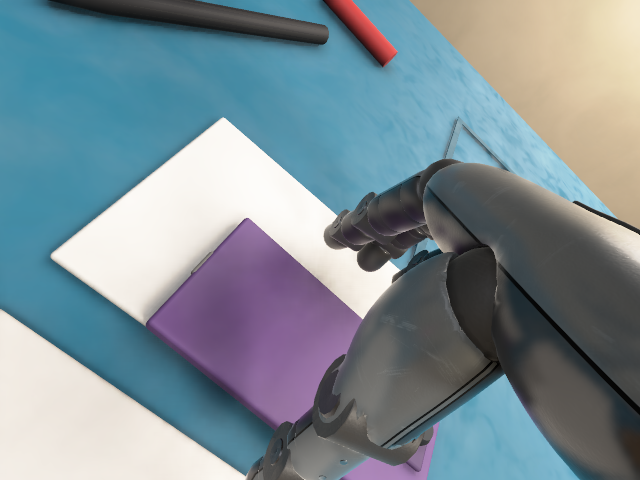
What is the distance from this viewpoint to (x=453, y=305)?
0.083 m

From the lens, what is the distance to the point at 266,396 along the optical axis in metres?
0.174

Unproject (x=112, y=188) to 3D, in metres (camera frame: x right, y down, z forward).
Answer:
(-0.098, -0.024, 0.190)

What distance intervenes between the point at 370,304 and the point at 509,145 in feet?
1.227

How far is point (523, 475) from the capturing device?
257 millimetres

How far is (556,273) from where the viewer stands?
66 mm

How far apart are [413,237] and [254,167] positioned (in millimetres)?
106

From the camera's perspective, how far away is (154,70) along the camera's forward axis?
0.237 meters

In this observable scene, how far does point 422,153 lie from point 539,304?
12.85 inches

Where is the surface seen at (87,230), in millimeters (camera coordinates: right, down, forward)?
(-99, -4, 171)

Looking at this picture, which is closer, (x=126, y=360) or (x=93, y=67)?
(x=126, y=360)

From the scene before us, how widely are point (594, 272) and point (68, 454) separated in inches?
6.35

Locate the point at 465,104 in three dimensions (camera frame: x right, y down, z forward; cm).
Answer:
(17.7, -16.5, 48.9)

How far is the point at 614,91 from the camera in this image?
1724 millimetres

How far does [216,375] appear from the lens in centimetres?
16.7

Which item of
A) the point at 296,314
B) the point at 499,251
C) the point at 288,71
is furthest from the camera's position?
the point at 288,71

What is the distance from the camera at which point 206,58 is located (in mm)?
267

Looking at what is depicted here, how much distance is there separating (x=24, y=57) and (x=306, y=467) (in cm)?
22.3

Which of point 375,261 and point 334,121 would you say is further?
point 334,121

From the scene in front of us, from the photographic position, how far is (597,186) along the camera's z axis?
200.5cm

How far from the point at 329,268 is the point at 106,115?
145 millimetres

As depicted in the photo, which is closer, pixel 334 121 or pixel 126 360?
pixel 126 360

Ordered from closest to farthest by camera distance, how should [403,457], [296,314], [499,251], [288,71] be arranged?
[499,251] → [403,457] → [296,314] → [288,71]
